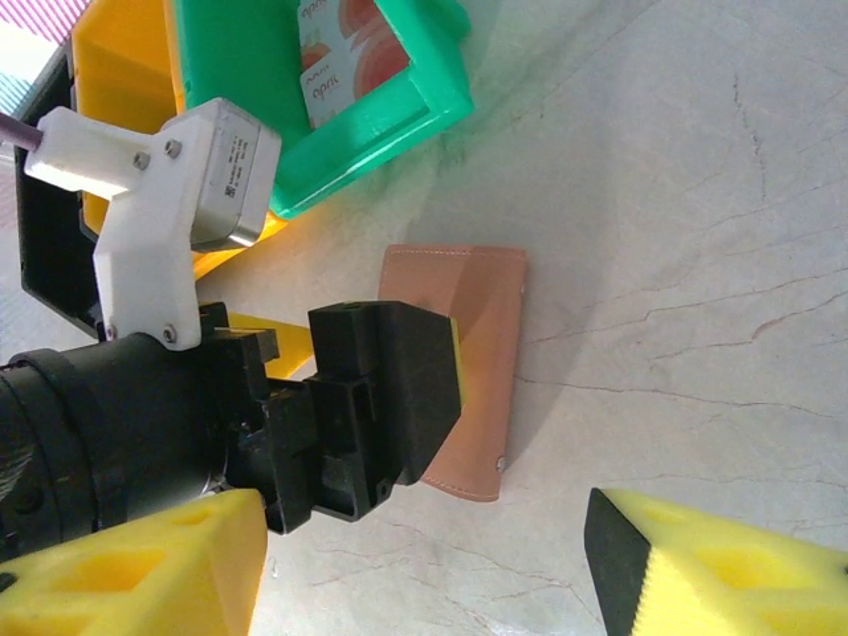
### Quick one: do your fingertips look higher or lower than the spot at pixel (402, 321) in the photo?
lower

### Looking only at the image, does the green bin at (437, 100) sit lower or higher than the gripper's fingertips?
higher

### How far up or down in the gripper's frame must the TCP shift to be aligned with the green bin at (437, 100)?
0.059 metres up

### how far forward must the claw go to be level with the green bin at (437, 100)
0.161 metres

